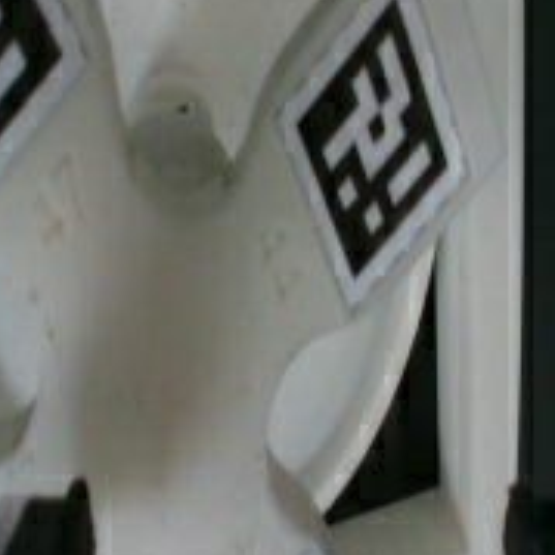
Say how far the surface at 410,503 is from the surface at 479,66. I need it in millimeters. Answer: Looks like 174 millimeters.
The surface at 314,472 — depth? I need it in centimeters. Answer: 21.6 centimeters or so.
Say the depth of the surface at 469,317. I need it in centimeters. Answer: 19.4 centimeters, roughly.
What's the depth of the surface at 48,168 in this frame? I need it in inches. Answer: The surface at 48,168 sits about 3.0 inches away.
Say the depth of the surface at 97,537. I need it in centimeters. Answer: Approximately 9.1 centimeters.
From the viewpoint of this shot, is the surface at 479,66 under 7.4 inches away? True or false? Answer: True
